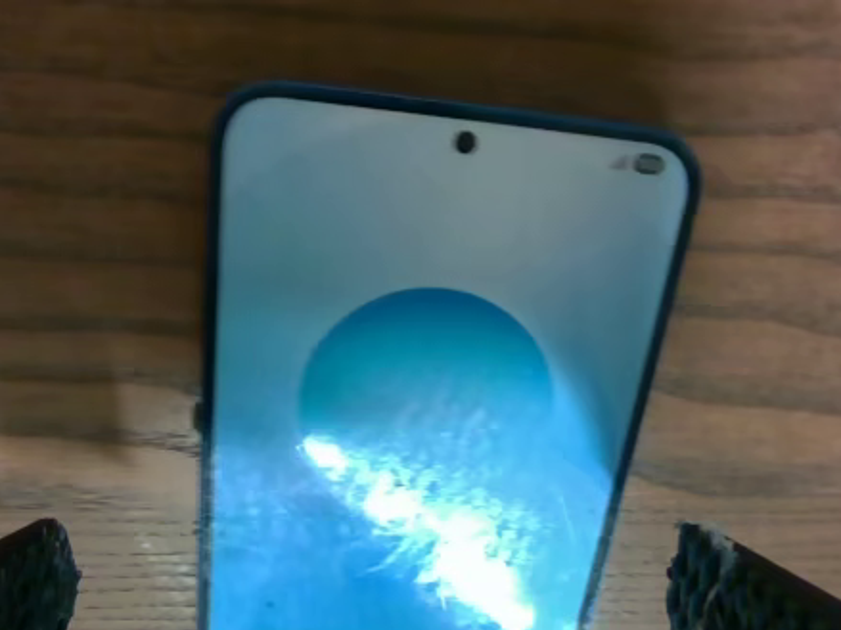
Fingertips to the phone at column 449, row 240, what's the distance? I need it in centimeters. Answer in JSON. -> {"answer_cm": 5.2}
